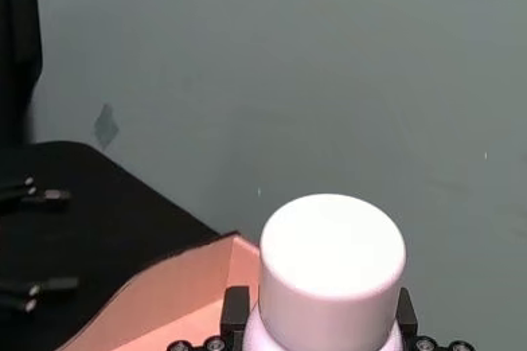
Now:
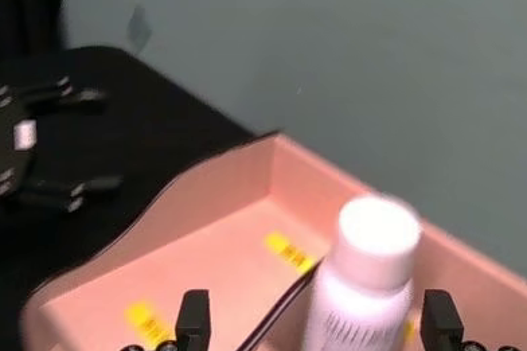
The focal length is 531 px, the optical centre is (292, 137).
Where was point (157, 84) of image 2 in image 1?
[121, 180]
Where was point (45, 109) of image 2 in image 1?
[7, 208]
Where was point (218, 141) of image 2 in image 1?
[177, 241]
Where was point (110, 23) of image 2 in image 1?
[78, 120]
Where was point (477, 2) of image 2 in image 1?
[421, 114]
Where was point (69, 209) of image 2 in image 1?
[26, 308]
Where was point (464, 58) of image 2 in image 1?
[411, 164]
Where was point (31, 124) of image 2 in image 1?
out of view
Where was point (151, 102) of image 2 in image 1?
[113, 199]
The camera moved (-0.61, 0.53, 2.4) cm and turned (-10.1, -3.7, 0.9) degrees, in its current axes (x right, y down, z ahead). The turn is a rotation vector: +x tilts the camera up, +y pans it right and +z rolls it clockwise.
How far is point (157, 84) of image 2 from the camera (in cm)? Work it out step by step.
Same point in image 1: (121, 180)
Lens distortion: small
Corrected for the turn = (121, 180) rotated by (10.1, 3.7, -0.9) degrees = (158, 89)
Shift in y = 89 − 84 = 5 px, too small to triangulate
Depth by eye ≈ 75.1 cm
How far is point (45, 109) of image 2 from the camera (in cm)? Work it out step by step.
Same point in image 1: (7, 208)
Lens distortion: small
Corrected for the turn = (7, 208) rotated by (10.1, 3.7, -0.9) degrees = (52, 117)
Shift in y = 117 − 109 = 8 px, too small to triangulate
Depth by eye ≈ 37.5 cm
